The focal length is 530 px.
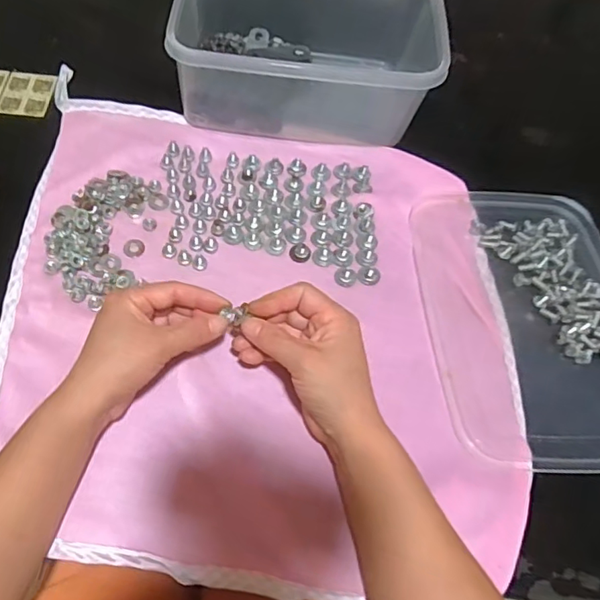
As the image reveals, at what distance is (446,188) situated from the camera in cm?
51.1

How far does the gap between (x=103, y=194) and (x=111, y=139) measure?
66 mm

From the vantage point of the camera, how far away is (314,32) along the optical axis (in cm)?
58.2

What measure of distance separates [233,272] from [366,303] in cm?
11.2

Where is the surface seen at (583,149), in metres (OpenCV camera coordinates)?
(0.390, -0.211, 0.828)

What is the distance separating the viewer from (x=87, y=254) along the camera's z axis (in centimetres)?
42.4

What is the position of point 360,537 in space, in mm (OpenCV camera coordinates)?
(36, 152, 346)

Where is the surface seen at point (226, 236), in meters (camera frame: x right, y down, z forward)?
(-0.066, -0.055, 0.461)

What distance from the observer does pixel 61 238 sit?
0.426 m

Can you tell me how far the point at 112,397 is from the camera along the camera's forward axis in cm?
32.7

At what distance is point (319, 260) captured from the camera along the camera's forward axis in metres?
0.465

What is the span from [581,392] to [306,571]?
0.255 metres

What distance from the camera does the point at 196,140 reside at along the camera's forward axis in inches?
19.84

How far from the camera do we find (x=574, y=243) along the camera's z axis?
1.651ft

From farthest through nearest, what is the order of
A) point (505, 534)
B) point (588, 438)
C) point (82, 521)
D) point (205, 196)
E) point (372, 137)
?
point (372, 137), point (205, 196), point (588, 438), point (505, 534), point (82, 521)

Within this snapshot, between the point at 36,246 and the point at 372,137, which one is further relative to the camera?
the point at 372,137

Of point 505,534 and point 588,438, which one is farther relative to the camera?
point 588,438

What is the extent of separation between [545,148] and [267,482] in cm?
70.4

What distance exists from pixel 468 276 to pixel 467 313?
3.5 centimetres

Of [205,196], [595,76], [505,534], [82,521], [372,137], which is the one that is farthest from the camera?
[595,76]

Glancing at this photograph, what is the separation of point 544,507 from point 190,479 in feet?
0.799

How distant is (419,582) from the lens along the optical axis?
1.031 ft
